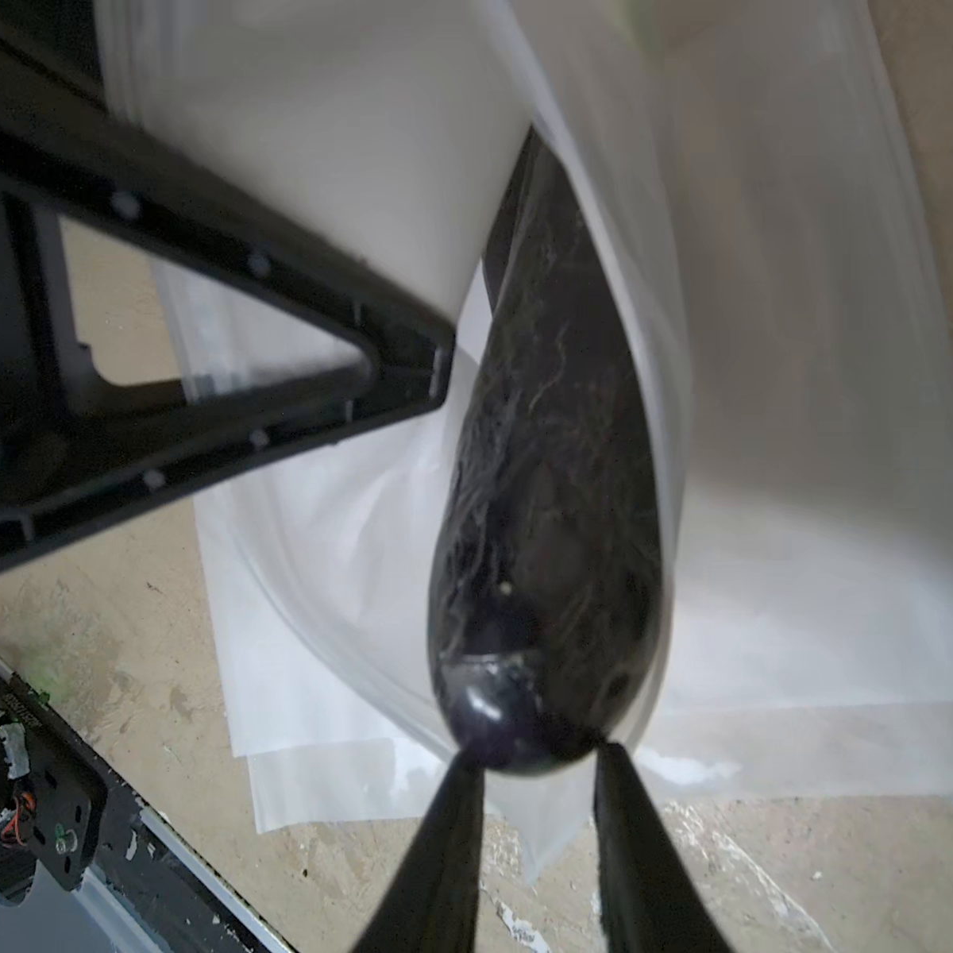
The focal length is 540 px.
**Give the sideways, vertical and forward/back distances from the fingertips to the dark purple eggplant.**
The dark purple eggplant is 0.1 centimetres to the right, 4.3 centimetres up and 0.1 centimetres forward.

